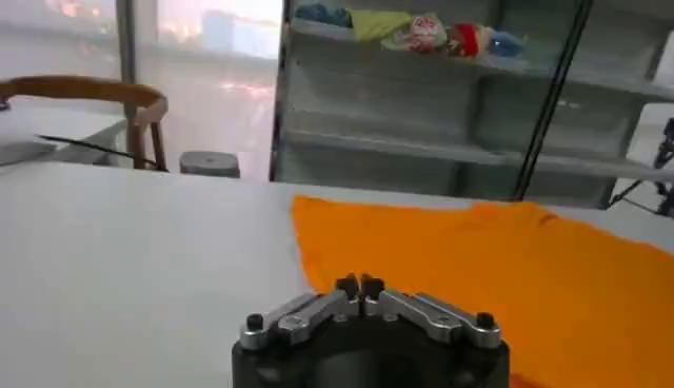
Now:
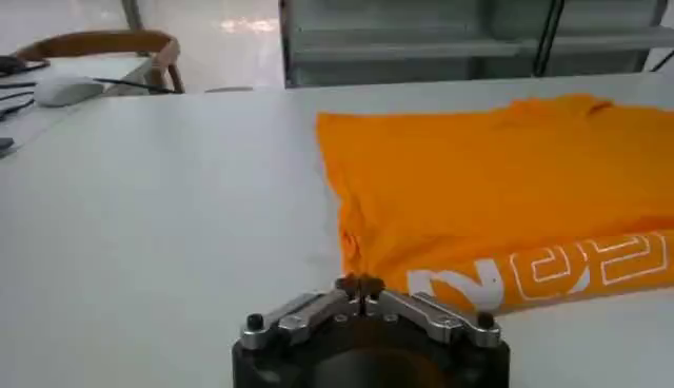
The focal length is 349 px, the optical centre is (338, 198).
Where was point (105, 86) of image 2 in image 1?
[59, 146]
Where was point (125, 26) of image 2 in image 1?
[117, 76]
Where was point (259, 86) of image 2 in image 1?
[245, 152]
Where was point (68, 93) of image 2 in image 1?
[3, 152]
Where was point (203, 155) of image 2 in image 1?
[141, 271]
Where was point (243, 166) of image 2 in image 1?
[189, 297]
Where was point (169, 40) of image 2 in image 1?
[158, 97]
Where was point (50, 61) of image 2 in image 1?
[10, 104]
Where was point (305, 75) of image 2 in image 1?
[292, 152]
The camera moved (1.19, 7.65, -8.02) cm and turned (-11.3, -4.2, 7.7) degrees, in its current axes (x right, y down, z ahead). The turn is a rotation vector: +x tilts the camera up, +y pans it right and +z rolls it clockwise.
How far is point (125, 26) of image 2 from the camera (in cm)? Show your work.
Match in image 1: (117, 76)
Lens distortion: small
With the camera's turn undone = (117, 76) rotated by (11.3, 4.2, -7.7) degrees = (116, 32)
Disparity in x = 116 − 125 = -9 px, too small to triangulate
Depth by eye ≈ 165.5 cm
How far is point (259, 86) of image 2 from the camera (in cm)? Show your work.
Match in image 1: (245, 152)
Lens distortion: small
With the camera's turn undone = (245, 152) rotated by (11.3, 4.2, -7.7) degrees = (258, 93)
Disparity in y = 93 − 86 = 7 px, too small to triangulate
Depth by eye ≈ 184.2 cm
